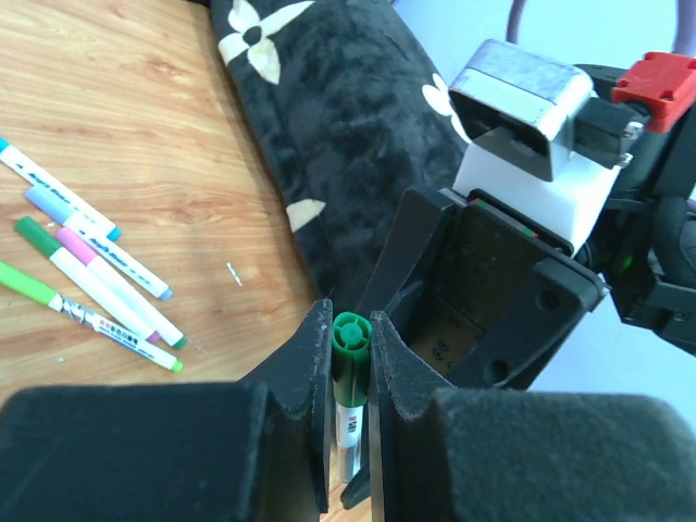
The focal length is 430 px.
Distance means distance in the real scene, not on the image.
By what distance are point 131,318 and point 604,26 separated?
2.333 feet

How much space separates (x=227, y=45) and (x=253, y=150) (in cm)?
13.5

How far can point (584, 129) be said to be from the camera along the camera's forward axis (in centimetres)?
13.4

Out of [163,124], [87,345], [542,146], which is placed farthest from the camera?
[163,124]

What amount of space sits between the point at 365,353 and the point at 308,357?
0.028 metres

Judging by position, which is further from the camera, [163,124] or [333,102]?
[333,102]

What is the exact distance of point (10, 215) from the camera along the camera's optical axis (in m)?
0.289

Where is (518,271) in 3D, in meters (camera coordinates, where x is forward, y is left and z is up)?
(0.167, -0.065, -0.003)

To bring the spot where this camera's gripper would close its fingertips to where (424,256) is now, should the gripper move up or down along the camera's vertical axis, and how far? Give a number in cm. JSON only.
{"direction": "up", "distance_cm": 2.2}

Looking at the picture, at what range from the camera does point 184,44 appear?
1.728 ft

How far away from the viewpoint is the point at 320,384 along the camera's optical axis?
8.6 cm

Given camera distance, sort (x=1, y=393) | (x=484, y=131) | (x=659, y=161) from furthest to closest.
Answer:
(x=1, y=393)
(x=659, y=161)
(x=484, y=131)

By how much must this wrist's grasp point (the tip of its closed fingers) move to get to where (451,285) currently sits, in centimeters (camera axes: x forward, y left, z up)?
(4.2, -4.4, 0.9)

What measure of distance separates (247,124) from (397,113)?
206mm

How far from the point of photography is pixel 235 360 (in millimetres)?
377

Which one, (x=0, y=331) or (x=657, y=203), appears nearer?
(x=657, y=203)

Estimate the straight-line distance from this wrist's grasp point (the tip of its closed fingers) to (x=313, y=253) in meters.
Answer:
0.327

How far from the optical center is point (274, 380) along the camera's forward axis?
3.29 inches

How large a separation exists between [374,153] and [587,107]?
329mm

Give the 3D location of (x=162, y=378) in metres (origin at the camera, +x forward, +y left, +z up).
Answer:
(0.320, 0.146, -0.086)

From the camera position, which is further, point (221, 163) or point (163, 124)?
point (221, 163)

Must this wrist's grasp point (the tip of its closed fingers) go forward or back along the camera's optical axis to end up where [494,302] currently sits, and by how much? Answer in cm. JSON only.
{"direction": "forward", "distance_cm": 3.0}

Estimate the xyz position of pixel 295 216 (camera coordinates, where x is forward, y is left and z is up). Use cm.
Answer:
(48.9, 6.8, 5.5)

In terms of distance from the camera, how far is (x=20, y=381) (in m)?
0.253

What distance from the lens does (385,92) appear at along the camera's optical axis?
0.472 meters

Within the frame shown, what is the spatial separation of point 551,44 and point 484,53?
0.623 metres

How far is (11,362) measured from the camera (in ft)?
0.833
